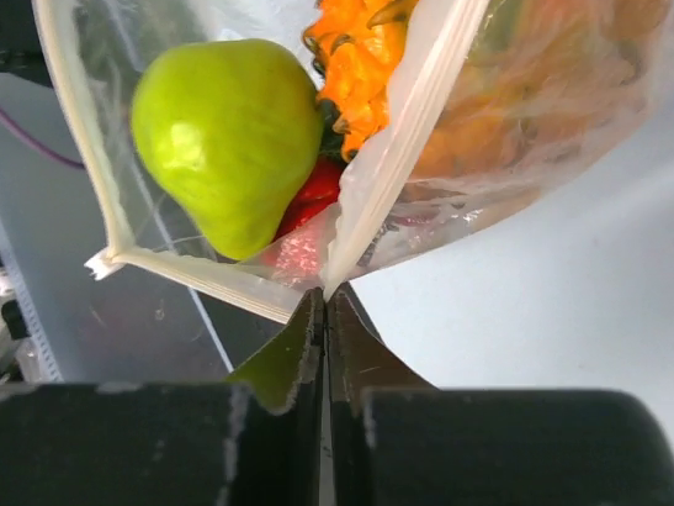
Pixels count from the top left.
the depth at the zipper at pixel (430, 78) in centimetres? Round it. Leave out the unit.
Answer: 10
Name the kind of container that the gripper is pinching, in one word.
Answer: Bag
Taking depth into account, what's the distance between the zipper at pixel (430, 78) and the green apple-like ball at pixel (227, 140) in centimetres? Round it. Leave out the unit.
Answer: 9
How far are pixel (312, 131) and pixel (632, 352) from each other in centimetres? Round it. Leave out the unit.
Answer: 22
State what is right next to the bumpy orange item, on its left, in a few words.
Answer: A smooth green pear-shaped item
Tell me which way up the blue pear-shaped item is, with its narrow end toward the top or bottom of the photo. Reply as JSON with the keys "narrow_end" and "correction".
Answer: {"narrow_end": "bottom", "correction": "The pear-shaped item is green, not blue."}
